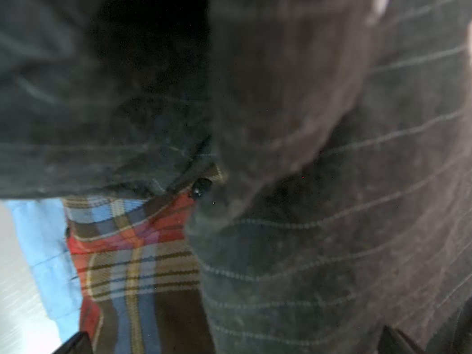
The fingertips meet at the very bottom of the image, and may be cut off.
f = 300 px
Q1. Along the gripper's forward direction, how far do the fingertips have left to the plaid shirt located at (x=141, y=303)?
Options: 79 mm | 37 mm
A1. 37 mm

Q2. Is the plaid shirt located at (x=141, y=303) sitting left or right of the fingertips?
Options: left | right
A2. left

